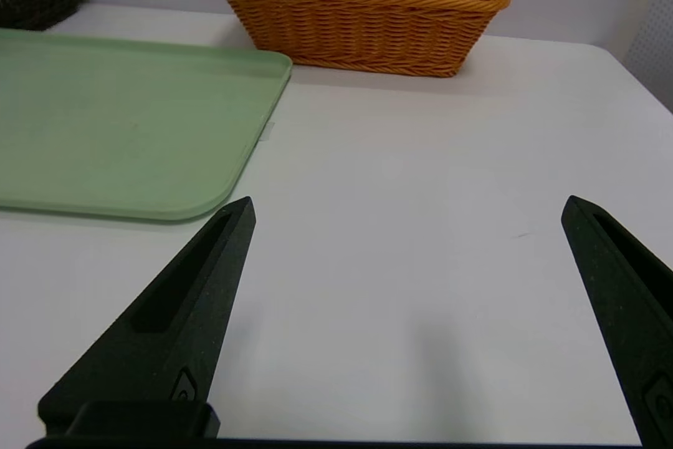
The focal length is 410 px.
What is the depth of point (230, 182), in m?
0.277
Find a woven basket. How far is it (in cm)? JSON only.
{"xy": [389, 36], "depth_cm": 40.6}
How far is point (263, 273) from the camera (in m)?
0.227
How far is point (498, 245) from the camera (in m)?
0.256
